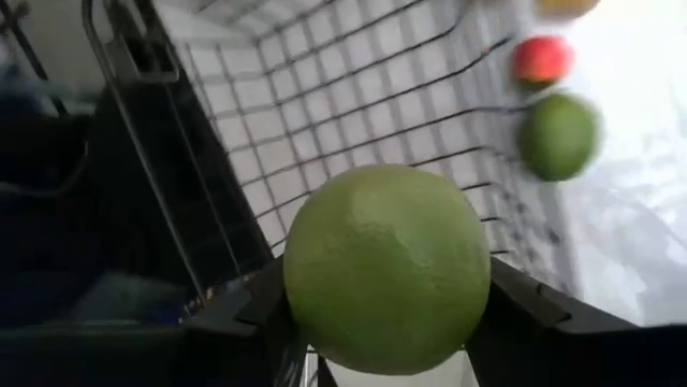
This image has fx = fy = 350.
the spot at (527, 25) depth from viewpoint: 23.1 cm.
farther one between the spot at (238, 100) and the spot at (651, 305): The spot at (238, 100).
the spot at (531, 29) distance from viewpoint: 23.1 cm.
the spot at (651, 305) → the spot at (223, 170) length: 38.5 cm.
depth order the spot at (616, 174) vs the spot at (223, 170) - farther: The spot at (223, 170).
